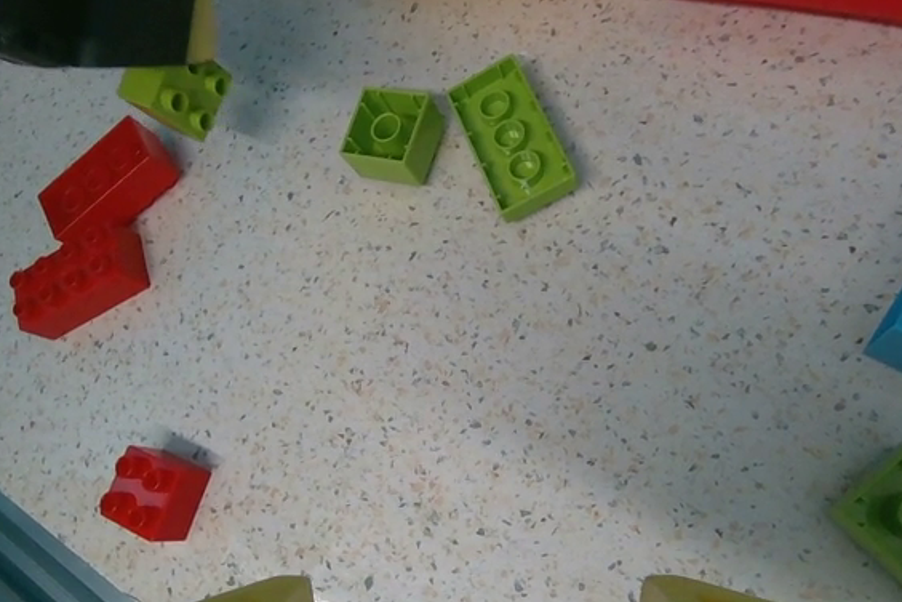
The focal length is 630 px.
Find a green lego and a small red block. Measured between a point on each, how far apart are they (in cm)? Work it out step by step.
Green lego: at (530, 172), depth ≈ 24.6 cm
Small red block: at (155, 492), depth ≈ 25.2 cm
Offset across the image ≈ 19.7 cm
Depth offset = 25.2 - 24.6 = 0.6 cm
Distance = √(offset across the image² + depth offset²) = √(19.7² + 0.6²) = 19.7 cm
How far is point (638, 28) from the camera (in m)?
0.252
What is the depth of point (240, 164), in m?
0.304
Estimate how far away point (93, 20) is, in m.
0.185
